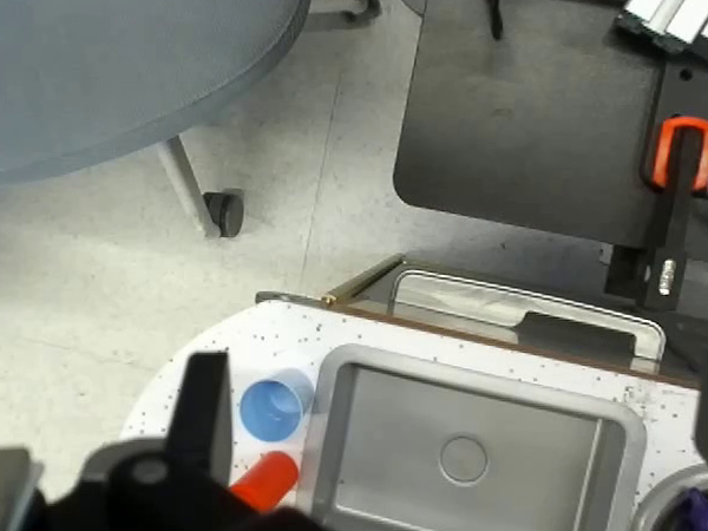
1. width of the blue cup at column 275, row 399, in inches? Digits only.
1.8
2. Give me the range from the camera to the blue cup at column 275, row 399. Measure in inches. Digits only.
25.6
